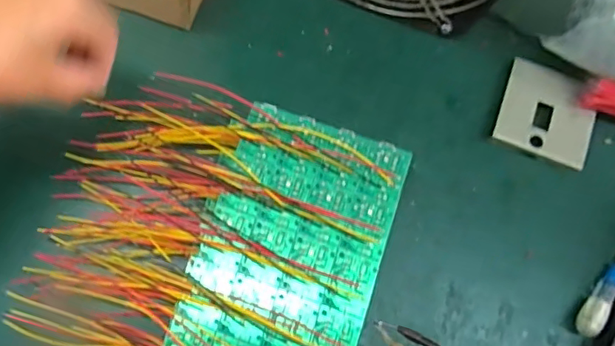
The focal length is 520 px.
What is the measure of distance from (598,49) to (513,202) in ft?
0.361

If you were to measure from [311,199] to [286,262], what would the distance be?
41mm

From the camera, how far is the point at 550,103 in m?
0.405

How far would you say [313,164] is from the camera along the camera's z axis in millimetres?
325

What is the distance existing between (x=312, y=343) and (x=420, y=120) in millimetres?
179

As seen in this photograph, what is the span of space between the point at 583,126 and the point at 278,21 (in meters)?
0.227

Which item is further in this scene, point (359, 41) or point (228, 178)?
point (359, 41)

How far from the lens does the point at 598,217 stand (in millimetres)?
404

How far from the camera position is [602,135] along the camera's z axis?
1.357ft

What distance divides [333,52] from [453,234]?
0.154 m

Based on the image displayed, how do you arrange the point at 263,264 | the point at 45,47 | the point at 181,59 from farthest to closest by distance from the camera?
1. the point at 181,59
2. the point at 263,264
3. the point at 45,47

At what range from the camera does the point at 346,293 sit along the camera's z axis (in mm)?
308

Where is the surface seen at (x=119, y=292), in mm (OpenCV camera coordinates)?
(-112, 71, 290)

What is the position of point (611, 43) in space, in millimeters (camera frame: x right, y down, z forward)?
(184, -81, 366)

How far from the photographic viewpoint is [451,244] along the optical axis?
37.4 centimetres

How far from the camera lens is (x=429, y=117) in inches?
15.44

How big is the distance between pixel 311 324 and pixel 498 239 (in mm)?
152

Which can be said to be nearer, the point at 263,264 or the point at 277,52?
the point at 263,264

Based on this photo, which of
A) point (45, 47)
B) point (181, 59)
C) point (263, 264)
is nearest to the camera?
point (45, 47)

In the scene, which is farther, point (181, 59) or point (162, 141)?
point (181, 59)

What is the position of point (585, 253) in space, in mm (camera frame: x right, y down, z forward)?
(183, 55, 394)

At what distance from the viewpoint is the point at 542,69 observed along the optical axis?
0.412 metres

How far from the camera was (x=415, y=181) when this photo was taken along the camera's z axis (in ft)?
1.250
